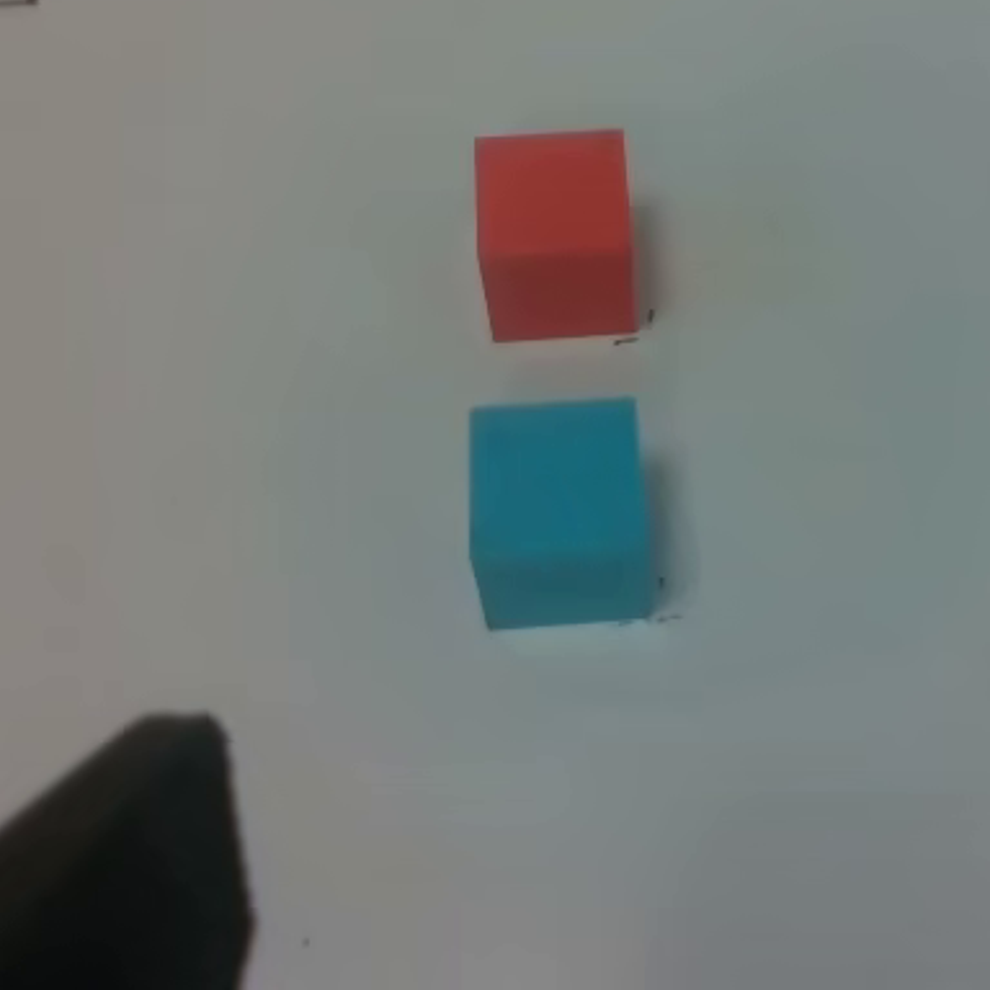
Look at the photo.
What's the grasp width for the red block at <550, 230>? 4.0 centimeters
